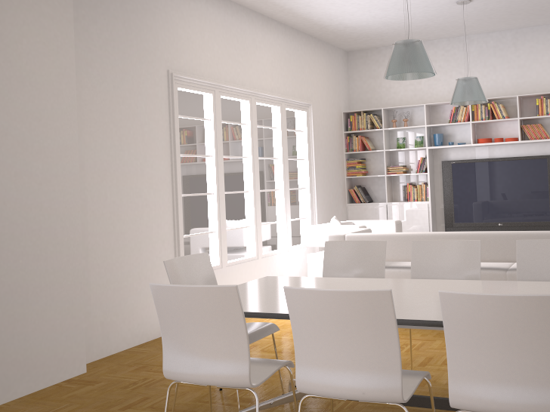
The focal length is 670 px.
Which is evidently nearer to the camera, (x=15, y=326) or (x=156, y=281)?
(x=15, y=326)

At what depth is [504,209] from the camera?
965cm

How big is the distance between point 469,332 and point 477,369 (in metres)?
0.15

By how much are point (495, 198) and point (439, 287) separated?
20.7ft

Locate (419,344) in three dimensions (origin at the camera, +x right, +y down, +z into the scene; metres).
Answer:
(1.19, 1.13, 5.52)

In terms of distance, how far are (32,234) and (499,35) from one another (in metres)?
7.55

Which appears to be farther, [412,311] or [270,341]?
[270,341]

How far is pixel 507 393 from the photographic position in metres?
2.49

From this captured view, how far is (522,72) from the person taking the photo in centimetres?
958

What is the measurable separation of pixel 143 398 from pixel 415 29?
6.82 meters

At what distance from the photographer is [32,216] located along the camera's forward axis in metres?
4.78

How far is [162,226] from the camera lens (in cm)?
639

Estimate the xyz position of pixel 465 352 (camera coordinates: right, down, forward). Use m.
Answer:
(0.73, 0.56, 2.56)

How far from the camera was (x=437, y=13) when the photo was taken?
8.49m

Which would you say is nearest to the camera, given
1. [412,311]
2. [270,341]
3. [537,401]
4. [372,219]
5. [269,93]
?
[537,401]

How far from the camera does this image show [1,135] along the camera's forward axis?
455cm

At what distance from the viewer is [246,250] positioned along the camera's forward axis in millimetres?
7868

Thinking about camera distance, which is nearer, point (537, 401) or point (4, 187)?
point (537, 401)

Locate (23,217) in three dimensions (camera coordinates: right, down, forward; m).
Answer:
(-1.73, 0.08, 4.72)

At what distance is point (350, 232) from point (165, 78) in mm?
2361

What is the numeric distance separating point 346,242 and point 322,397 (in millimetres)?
2095

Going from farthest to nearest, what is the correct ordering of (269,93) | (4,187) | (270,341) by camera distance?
(269,93) → (270,341) → (4,187)

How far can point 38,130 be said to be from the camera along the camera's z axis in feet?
15.9
